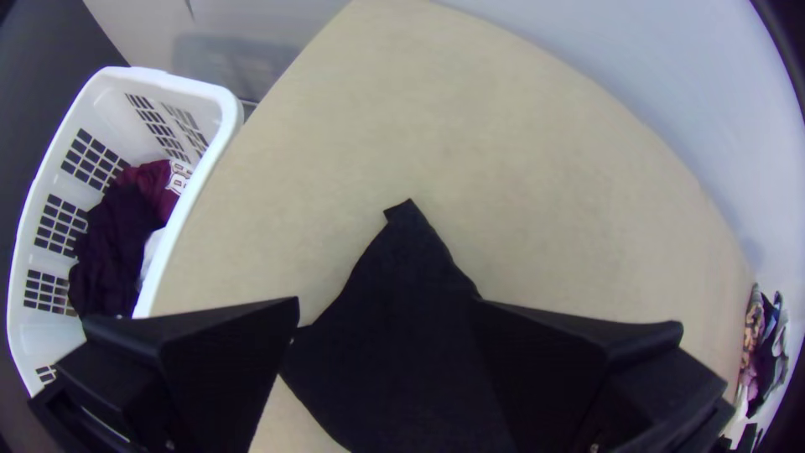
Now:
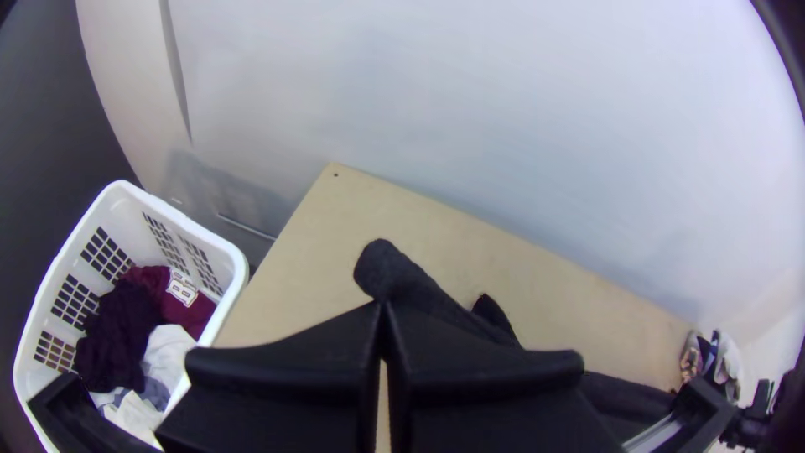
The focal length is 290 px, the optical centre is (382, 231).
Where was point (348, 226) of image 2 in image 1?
[398, 51]
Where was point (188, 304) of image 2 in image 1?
hidden
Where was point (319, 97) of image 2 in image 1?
out of view
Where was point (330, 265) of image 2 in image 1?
[371, 97]
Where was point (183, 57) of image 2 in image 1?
out of view
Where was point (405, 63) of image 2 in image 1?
out of view
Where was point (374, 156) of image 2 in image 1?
out of view
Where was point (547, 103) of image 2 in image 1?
out of view
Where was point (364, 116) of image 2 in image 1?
out of view
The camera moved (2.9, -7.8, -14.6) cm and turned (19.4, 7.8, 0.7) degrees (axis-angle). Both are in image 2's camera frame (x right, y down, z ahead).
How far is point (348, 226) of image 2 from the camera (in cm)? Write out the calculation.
Same point in image 1: (398, 51)
Lens distortion: too large to triangulate
Estimated depth ≈ 43.3 cm
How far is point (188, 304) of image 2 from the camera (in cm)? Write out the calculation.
Same point in image 1: hidden, so can't triangulate
Estimated depth ≈ 54.0 cm
